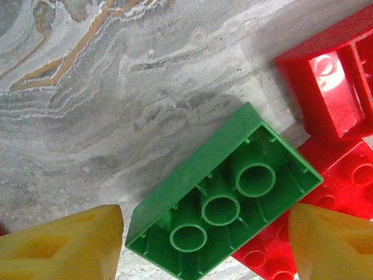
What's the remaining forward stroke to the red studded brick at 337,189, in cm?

1.2

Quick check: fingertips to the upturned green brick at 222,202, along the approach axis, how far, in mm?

6

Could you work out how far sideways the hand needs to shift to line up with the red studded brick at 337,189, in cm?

4.9 right

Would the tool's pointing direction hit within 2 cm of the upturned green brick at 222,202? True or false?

True.

